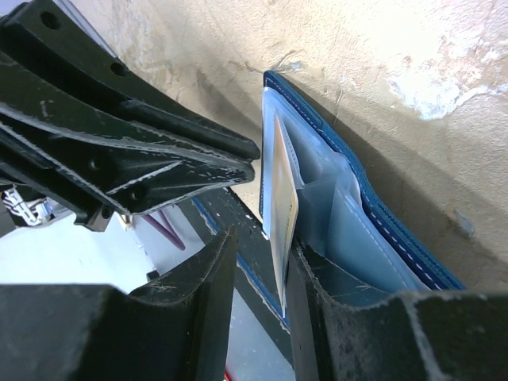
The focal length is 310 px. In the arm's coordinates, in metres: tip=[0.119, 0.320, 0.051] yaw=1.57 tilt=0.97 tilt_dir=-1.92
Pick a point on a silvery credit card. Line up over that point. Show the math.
Silvery credit card: pixel (284, 200)
Spot straight below the gripper: (316, 205)
Offset right in the image ≈ 0.012 m (measured in the arm's xy plane; from this camera angle, the point appears left of the landing spot)
Offset up in the image ≈ 0.023 m
Image right, in the arm's axes = (cos(yaw), sin(yaw)) = (cos(1.57), sin(1.57)) = (0.001, 1.000)
Image up, in the arm's axes = (-sin(yaw), cos(yaw)) = (-1.000, 0.001)
Move = offset right × image right + offset up × image up = 0.012 × (0.001, 1.000) + 0.023 × (-1.000, 0.001) = (-0.023, 0.012) m
Goal = tip + move = (0.119, 0.320) + (-0.023, 0.012) = (0.096, 0.332) m
Distance to move = √((-0.023)² + 0.012²) = 0.026 m
Lined up to begin with (within 0.02 m)? 0.026 ≥ 0.02, so no
